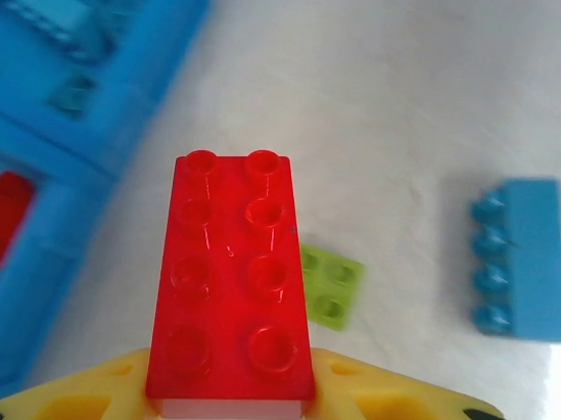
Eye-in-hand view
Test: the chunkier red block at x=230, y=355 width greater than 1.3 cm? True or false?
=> true
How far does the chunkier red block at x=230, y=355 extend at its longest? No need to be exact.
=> 6 cm
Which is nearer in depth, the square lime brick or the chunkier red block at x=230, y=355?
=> the chunkier red block
